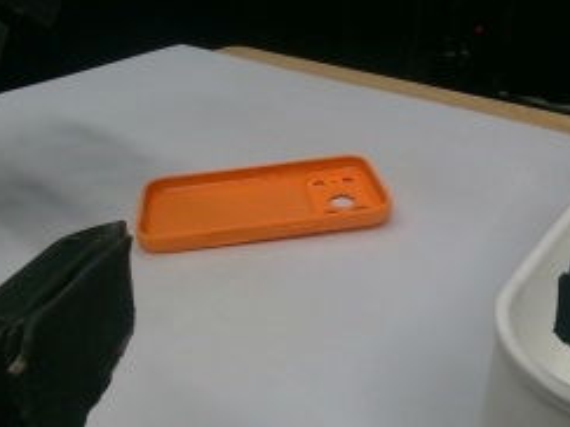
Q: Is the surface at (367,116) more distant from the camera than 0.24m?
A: yes
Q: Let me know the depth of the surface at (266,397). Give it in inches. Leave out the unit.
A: 8.1
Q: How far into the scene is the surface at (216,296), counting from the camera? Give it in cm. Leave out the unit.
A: 25.9
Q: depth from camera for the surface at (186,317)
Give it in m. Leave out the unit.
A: 0.248
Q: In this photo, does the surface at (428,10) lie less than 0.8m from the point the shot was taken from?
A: no
